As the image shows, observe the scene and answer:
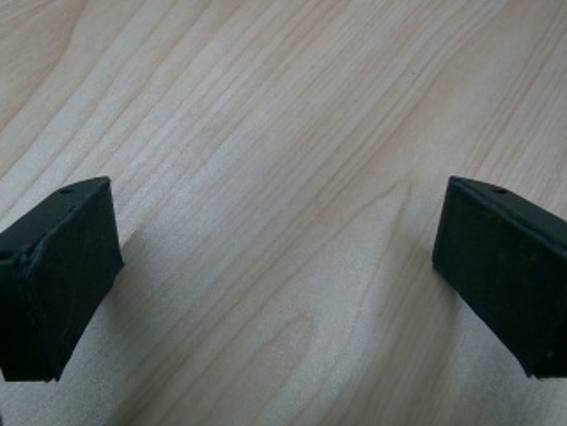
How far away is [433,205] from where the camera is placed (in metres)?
0.134

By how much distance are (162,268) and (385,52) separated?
0.391 ft

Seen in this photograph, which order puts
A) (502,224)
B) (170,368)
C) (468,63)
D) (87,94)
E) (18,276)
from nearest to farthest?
(18,276) < (502,224) < (170,368) < (87,94) < (468,63)

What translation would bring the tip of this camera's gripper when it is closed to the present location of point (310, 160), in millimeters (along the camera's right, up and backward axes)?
(13, 14, -27)

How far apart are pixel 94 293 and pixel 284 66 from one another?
10.8cm

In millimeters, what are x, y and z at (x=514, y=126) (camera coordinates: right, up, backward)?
(85, 32, -149)

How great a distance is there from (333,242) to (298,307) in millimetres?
24

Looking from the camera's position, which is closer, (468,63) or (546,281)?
(546,281)

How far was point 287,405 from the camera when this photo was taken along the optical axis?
0.106 metres

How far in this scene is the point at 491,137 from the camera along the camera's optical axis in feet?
0.480

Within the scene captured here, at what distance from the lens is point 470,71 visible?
15.7 cm

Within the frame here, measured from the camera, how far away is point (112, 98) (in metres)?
0.136

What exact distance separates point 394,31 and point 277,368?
5.41 inches

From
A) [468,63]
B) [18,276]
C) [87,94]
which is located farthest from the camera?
[468,63]

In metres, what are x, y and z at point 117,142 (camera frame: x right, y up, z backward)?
(-0.058, 0.024, -0.129)

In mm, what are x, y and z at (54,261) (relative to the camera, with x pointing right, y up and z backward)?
(-42, -9, -67)

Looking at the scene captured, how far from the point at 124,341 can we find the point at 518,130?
6.06 inches

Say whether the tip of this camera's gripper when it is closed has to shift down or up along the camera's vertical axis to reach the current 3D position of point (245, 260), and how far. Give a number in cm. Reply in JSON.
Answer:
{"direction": "down", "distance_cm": 1.9}

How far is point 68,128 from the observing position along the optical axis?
0.424 ft

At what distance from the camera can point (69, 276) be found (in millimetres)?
72

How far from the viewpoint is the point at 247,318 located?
4.45 inches

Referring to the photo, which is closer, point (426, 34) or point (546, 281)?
point (546, 281)

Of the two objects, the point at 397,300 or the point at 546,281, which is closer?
the point at 546,281

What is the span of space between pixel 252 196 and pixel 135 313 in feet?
0.168

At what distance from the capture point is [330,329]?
0.376 feet

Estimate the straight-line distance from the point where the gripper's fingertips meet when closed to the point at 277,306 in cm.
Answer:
3.3

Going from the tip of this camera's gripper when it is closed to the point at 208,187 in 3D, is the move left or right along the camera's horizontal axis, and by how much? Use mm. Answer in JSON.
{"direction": "left", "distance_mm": 21}
